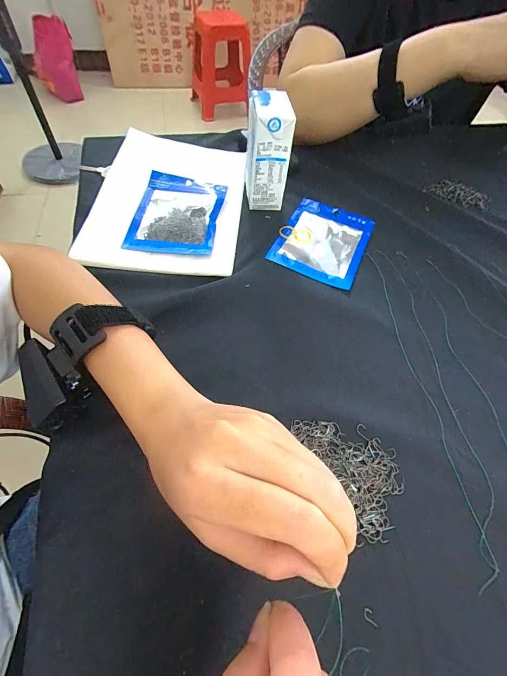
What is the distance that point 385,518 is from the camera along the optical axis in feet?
0.727

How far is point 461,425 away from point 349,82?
1.379ft

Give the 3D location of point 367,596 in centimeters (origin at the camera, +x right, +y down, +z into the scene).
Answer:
(7.3, 16.4, 19.8)

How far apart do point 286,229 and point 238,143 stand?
180mm

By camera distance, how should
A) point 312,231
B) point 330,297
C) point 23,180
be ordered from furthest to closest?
point 23,180 > point 312,231 > point 330,297

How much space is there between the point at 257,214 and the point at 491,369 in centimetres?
30.6

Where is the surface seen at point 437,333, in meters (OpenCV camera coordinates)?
(0.185, -0.005, 0.313)

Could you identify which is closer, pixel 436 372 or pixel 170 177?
pixel 436 372

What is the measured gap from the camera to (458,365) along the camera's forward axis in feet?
0.972

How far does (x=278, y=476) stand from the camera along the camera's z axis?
0.121 m

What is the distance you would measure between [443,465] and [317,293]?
7.34 inches

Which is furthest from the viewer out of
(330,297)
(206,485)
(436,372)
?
(330,297)

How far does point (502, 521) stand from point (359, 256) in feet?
0.891

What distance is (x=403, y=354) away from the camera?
0.291 metres

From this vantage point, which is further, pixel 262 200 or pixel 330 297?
pixel 262 200

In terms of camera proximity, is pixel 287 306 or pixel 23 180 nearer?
pixel 287 306

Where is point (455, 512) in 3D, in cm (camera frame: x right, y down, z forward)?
(14.8, 12.8, 22.8)

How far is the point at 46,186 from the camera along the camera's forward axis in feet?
5.521

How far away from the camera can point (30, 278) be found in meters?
0.250

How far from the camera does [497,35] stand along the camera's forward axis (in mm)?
293

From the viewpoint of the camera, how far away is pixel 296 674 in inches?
3.88

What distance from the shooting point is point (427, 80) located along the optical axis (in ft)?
1.133

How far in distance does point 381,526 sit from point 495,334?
0.749 feet
